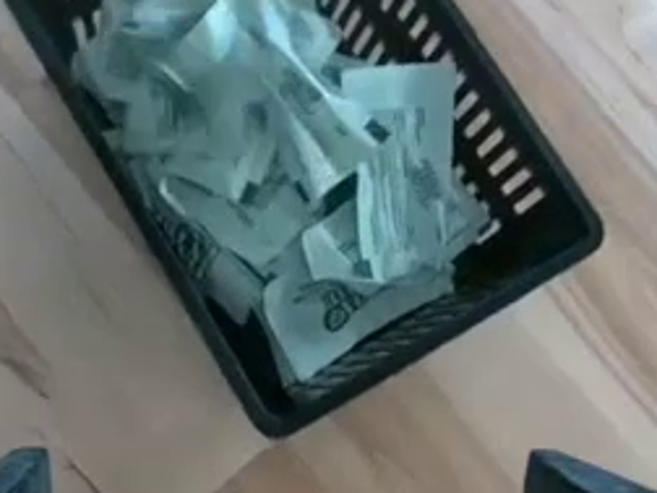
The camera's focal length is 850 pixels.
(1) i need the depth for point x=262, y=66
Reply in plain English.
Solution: The camera is 9.8 inches from point x=262, y=66.
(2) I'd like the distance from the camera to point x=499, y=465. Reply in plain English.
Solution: 11.0 inches from the camera.
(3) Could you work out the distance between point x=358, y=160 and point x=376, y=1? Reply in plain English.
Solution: Close to 2.2 inches.
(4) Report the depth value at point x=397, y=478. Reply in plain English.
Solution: I'd say 10.7 inches.
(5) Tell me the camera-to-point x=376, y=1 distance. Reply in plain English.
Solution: 10.8 inches or so.
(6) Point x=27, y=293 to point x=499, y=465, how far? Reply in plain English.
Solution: Just about 6.4 inches.
